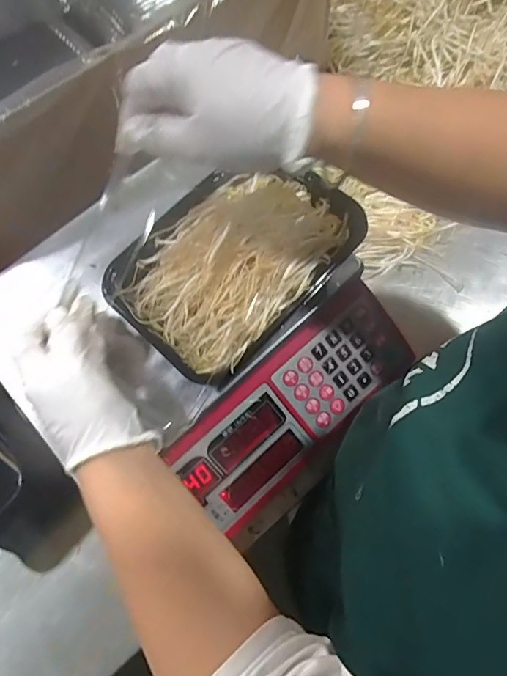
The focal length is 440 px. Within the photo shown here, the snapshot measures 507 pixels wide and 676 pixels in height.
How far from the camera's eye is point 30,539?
429mm

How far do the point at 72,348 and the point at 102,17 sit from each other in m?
0.317

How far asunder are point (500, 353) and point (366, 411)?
146mm

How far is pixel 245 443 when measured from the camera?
0.389m

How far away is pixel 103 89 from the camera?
35.3cm

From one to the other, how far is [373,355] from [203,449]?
179 millimetres

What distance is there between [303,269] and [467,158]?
0.399 feet

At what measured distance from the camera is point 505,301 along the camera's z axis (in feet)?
1.576

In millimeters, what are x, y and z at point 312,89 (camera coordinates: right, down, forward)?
(29, -121, 216)

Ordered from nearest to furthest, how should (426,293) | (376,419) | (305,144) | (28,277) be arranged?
(305,144)
(376,419)
(28,277)
(426,293)

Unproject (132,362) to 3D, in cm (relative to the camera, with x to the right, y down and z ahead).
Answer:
(-9.8, 2.0, 35.9)

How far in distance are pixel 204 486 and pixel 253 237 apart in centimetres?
21.5

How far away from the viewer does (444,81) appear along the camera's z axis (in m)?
0.541

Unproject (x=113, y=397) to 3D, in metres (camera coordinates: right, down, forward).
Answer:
(-0.087, 0.037, 0.275)

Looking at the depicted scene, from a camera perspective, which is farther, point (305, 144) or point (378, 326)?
point (378, 326)

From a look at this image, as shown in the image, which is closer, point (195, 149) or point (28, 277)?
point (195, 149)

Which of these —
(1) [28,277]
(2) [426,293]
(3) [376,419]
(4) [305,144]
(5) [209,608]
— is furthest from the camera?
(2) [426,293]

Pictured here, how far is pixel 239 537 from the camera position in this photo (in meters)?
0.416

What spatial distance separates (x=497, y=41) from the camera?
0.524 meters

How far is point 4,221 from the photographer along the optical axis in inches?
14.63

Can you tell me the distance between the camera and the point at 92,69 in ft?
1.145

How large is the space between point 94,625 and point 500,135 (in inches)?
19.24

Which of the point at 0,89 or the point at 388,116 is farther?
the point at 0,89
